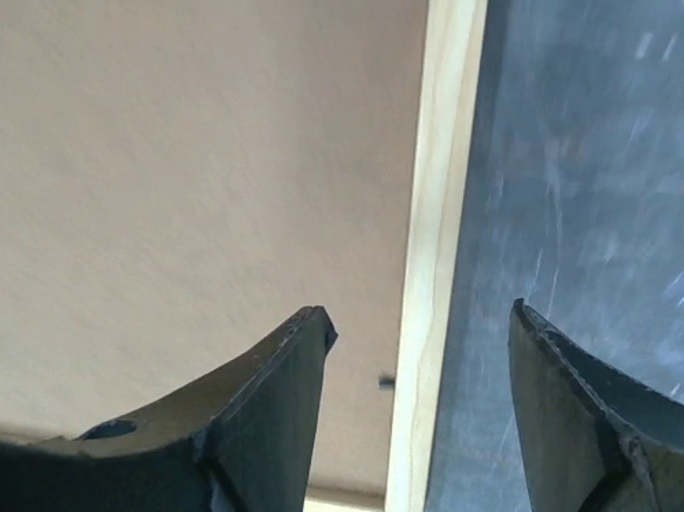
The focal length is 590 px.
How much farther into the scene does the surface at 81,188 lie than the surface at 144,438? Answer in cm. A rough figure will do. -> Estimated 14 cm.
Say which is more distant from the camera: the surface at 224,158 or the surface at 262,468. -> The surface at 224,158 lies farther out.
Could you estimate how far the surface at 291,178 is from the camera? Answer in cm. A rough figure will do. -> Roughly 20 cm.
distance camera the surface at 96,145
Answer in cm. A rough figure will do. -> Approximately 21 cm.
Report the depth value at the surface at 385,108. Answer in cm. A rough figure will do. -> Approximately 18 cm.
